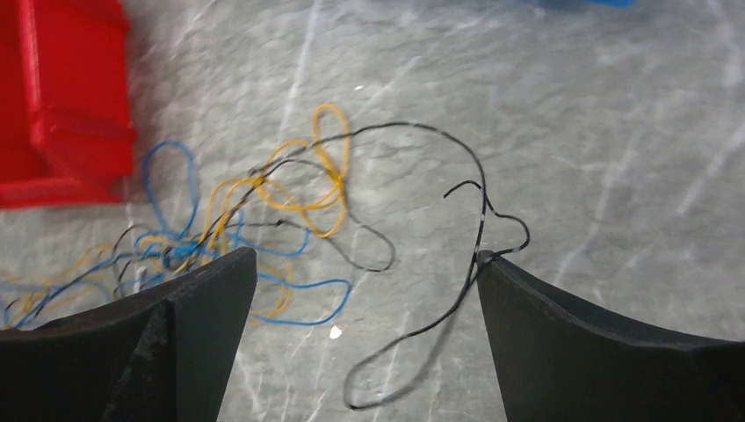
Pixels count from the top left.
### Say how far the tool tip is from the red bin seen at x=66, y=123. In centimetres, please. Round it. Return JSON.
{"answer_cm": 24}

